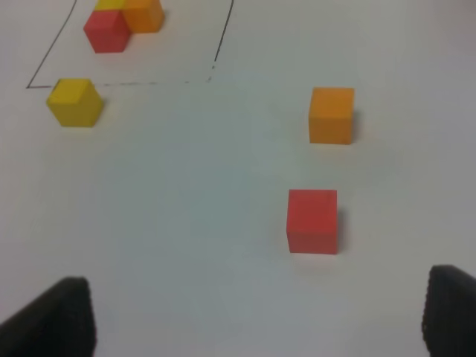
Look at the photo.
[request] Can you tell how far the loose orange cube at (332,114) is from the camera? I need it in millimetres. No need to be exact.
[reply] Approx. 429 millimetres.
[request] Edge to edge, how wide is the loose yellow cube at (74,102)? I need it in millimetres. No need to be exact.
[reply] Approx. 61 millimetres.
